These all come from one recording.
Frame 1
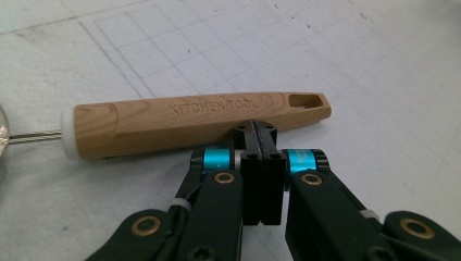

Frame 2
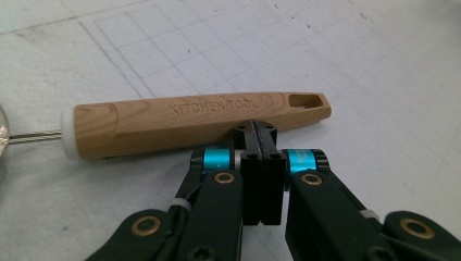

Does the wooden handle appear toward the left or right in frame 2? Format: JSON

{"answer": "left"}

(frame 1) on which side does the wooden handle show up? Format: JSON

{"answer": "left"}

